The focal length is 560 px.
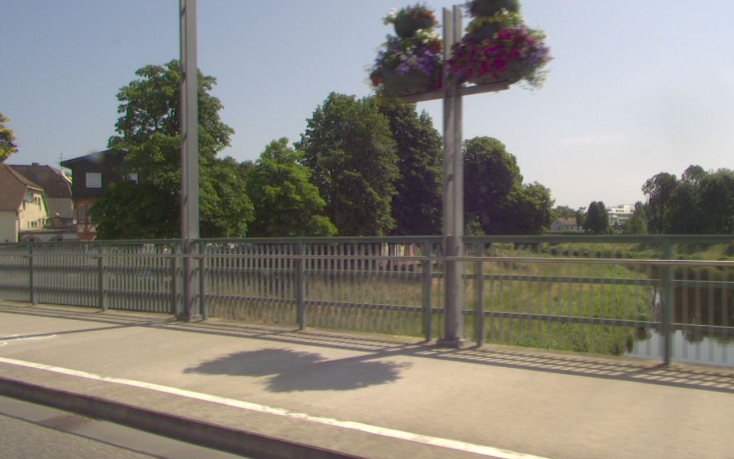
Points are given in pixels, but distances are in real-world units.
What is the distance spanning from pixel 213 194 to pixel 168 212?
8.83ft

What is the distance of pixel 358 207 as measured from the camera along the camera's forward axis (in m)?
48.3

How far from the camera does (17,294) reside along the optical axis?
1304cm

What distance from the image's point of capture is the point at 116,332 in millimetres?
8612

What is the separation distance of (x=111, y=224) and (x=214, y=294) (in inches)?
1100

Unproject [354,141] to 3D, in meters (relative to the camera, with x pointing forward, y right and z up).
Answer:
(52.77, -1.00, 7.91)

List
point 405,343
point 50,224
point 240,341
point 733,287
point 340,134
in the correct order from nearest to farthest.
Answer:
point 733,287, point 240,341, point 405,343, point 340,134, point 50,224

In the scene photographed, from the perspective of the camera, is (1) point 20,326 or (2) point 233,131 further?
(2) point 233,131

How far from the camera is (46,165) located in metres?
75.5

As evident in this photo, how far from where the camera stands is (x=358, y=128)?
162 feet

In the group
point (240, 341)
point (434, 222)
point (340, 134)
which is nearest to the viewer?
point (240, 341)

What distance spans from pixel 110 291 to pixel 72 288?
50.5 inches

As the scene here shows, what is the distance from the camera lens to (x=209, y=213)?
34.6 metres

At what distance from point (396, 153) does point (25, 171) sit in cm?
4870

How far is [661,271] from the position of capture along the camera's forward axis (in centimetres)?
524

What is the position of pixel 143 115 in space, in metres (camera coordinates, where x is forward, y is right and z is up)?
(39.25, -14.62, 7.27)

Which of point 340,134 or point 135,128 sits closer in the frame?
point 135,128

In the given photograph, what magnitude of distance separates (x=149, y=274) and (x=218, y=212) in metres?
25.5

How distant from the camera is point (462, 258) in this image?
6729mm

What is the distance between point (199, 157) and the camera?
384 inches

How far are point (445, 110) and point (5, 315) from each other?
9.12 meters

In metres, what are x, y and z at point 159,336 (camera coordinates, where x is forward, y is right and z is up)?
(8.15, -2.84, -1.44)

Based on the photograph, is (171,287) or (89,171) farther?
(89,171)
